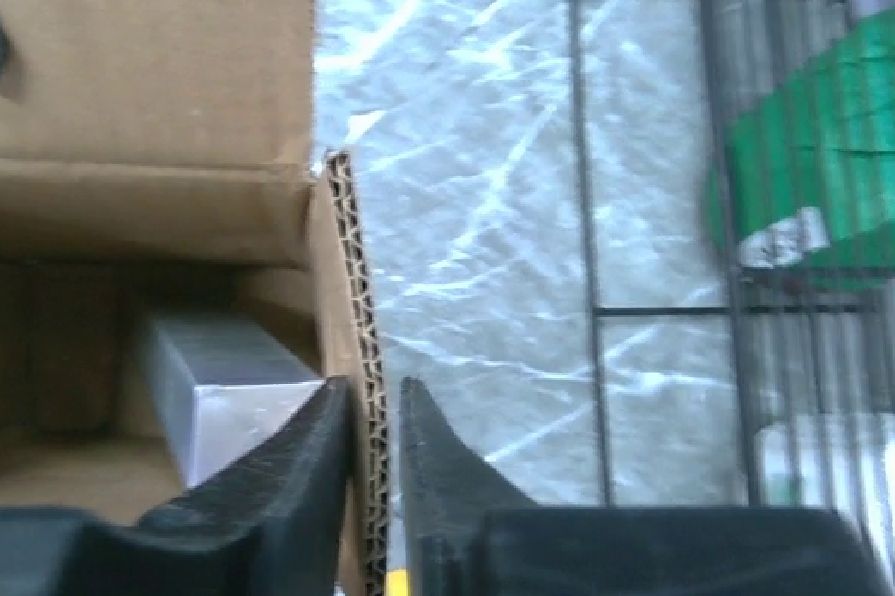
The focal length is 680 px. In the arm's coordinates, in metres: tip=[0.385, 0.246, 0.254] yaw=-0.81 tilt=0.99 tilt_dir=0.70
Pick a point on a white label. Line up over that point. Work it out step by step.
White label: at (794, 237)
Spot straight below the gripper: (374, 394)
Offset right in the image ≈ 0.207 m
Offset up in the image ≈ 0.074 m
Image right, in the arm's axes = (cos(yaw), sin(yaw)) = (cos(-0.81), sin(-0.81)) = (0.689, -0.724)
Image up, in the arm's axes = (-sin(yaw), cos(yaw)) = (0.724, 0.689)
Move = offset right × image right + offset up × image up = 0.207 × (0.689, -0.724) + 0.074 × (0.724, 0.689) = (0.196, -0.099) m
Target = tip + move = (0.385, 0.246) + (0.196, -0.099) = (0.581, 0.147) m
Length of the move = √(0.196² + (-0.099)²) = 0.220 m
Lined up before moving (within 0.02 m)? 0.220 ≥ 0.02, so no
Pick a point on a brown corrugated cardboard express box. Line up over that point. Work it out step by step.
Brown corrugated cardboard express box: at (139, 139)
Spot straight below the gripper: (374, 394)
Offset right in the image ≈ -0.057 m
Offset up in the image ≈ 0.061 m
Image right, in the arm's axes = (cos(yaw), sin(yaw)) = (cos(-0.81), sin(-0.81)) = (0.689, -0.724)
Image up, in the arm's axes = (-sin(yaw), cos(yaw)) = (0.724, 0.689)
Move = offset right × image right + offset up × image up = -0.057 × (0.689, -0.724) + 0.061 × (0.724, 0.689) = (0.005, 0.083) m
Target = tip + move = (0.385, 0.246) + (0.005, 0.083) = (0.390, 0.329) m
Length of the move = √(0.005² + 0.083²) = 0.083 m
Lined up before moving (within 0.02 m)? 0.083 ≥ 0.02, so no
